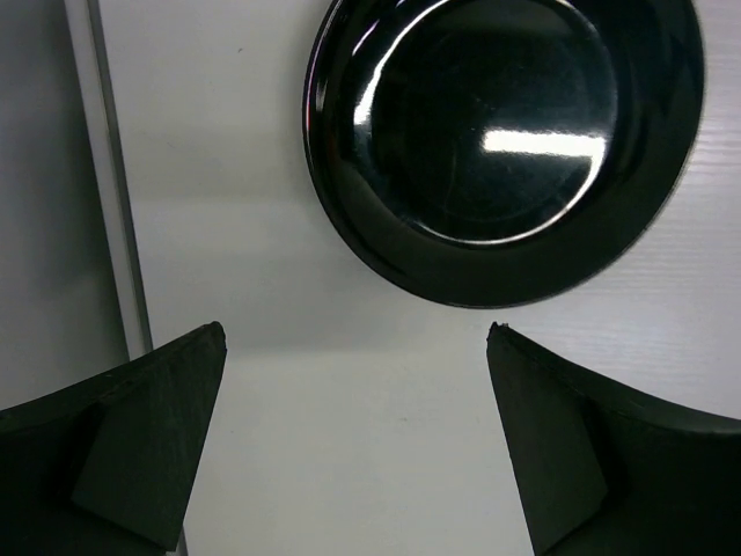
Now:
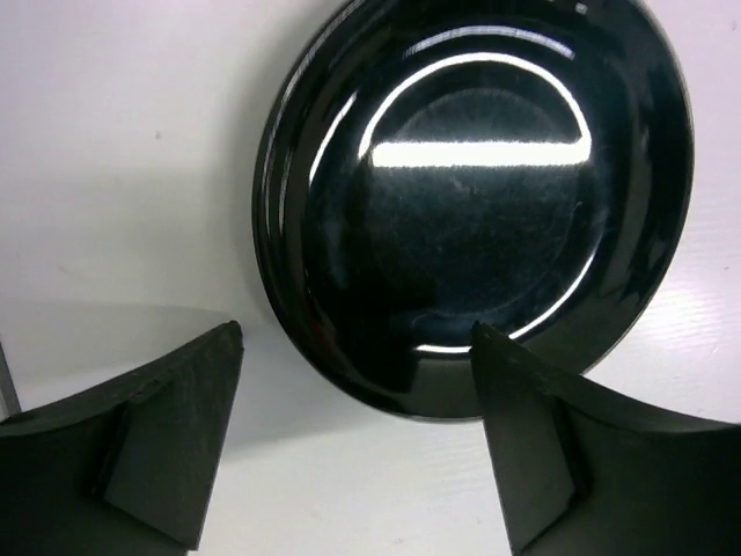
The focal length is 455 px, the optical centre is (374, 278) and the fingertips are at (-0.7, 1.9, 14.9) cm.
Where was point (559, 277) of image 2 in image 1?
[562, 200]
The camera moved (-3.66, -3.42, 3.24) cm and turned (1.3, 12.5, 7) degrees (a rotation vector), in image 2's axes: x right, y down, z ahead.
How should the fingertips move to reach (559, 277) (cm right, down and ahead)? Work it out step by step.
In image 1: (562, 200)
Lens distortion: small
Corrected for the turn = (562, 200) rotated by (-1.3, -12.5, -7) degrees = (444, 200)
Disparity in x = 444 - 559 = -115 px
Pixels from centre = 444 - 374 = 70 px
Depth = (focal length × move right - pixels from centre × move ahead) / disparity = (455 × (-3.66) - 70 × 3.24) / (-115) = (-1665.3 - 226.8) / (-115) = -1892.1 / (-115) = 16.5 cm
Right of the camera = (x - centre x) × depth / focal length = (559 - 374) × 16.5 / 455 = 6.7 cm
Down from the camera = (y - centre y) × depth / focal length = (277 - 278) × 16.5 / 455 = 0.0 cm
Offset = (right, down, depth) - fingertips = (6.7, 0.0, 16.5) - (-0.7, 1.9, 14.9) = (7.4, -1.9, 1.6) cm
Would the fingertips close on that exact spot? no
